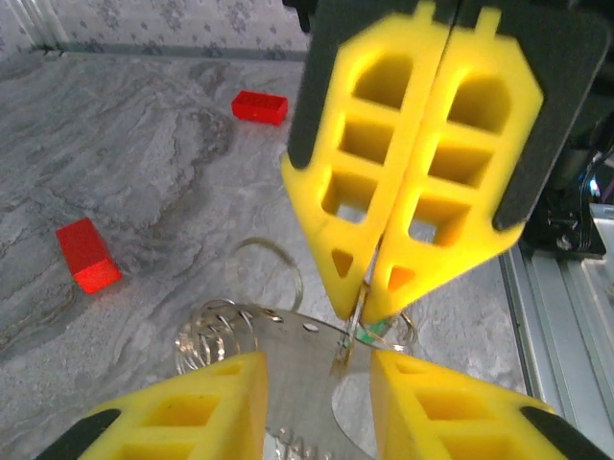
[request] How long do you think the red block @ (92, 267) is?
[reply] 6.5 cm end to end.
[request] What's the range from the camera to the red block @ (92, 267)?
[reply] It's roughly 30.4 cm from the lens.
